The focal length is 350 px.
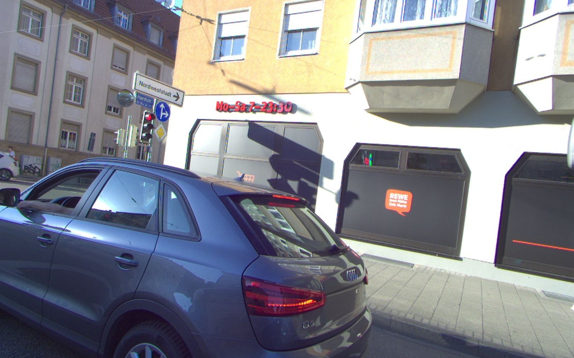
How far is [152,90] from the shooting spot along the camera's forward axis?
10098mm

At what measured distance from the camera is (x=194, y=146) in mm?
12125

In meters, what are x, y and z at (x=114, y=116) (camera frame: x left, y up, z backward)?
(14.14, 4.92, -28.32)

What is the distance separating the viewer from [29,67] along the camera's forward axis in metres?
22.9

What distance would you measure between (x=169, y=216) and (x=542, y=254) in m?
7.83

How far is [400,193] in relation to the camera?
9.01m

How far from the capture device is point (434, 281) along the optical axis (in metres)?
7.14

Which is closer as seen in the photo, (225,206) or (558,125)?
(225,206)

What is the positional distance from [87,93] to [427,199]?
86.6 ft

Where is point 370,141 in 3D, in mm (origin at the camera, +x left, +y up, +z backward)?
(-2143, 926, -9346)

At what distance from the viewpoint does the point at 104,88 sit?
27346 mm

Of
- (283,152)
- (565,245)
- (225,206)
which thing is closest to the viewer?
(225,206)

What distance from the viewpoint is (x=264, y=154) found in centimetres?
1079

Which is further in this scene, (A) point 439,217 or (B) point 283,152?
(B) point 283,152

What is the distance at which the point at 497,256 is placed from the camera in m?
8.02

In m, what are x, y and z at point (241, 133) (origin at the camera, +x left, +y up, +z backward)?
(1.48, 1.39, -11.26)

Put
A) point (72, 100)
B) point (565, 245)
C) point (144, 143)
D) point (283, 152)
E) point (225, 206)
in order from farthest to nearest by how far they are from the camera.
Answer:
point (144, 143)
point (72, 100)
point (283, 152)
point (565, 245)
point (225, 206)

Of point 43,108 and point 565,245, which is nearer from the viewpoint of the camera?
point 565,245

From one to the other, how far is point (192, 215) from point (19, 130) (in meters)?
25.9

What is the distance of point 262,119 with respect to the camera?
10860 millimetres

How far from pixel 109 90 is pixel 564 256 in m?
29.7

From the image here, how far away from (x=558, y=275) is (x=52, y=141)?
92.2ft

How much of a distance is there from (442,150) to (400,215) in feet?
5.87
